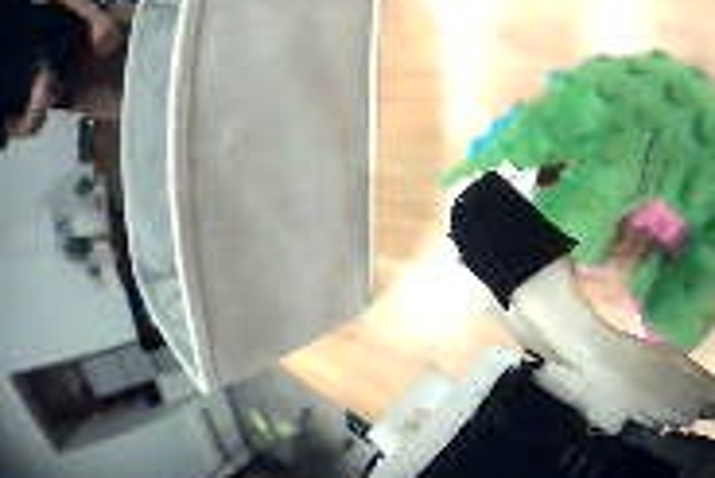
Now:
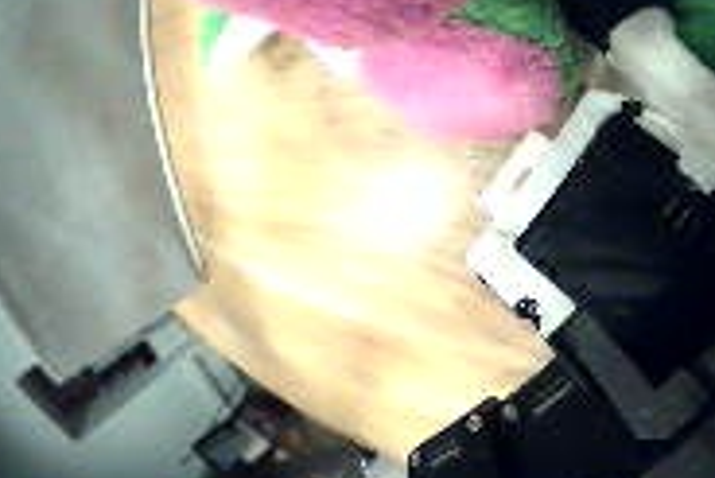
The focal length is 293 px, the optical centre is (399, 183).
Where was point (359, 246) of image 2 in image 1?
hidden
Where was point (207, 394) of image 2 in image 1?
[208, 448]
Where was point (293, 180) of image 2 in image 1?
hidden
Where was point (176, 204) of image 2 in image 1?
[372, 232]
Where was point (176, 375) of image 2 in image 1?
[180, 420]
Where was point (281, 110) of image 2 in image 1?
hidden
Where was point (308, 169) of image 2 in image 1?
hidden
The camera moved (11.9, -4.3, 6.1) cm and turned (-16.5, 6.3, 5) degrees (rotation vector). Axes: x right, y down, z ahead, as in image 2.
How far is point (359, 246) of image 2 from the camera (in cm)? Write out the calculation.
In image 1: hidden, so can't triangulate
Estimated depth ≈ 11.9 cm
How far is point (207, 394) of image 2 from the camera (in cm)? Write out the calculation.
In image 1: (208, 448)
Lens distortion: too large to triangulate
Estimated depth ≈ 259.1 cm
